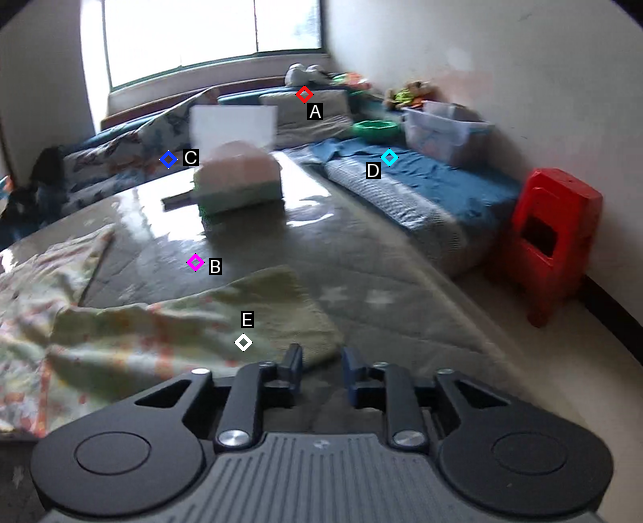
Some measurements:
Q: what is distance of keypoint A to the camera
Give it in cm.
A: Roughly 174 cm
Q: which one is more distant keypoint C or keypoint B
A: Keypoint C
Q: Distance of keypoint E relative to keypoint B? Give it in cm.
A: Roughly 13 cm
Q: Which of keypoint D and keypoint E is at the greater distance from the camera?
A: Keypoint D
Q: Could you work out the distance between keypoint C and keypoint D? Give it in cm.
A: Roughly 127 cm
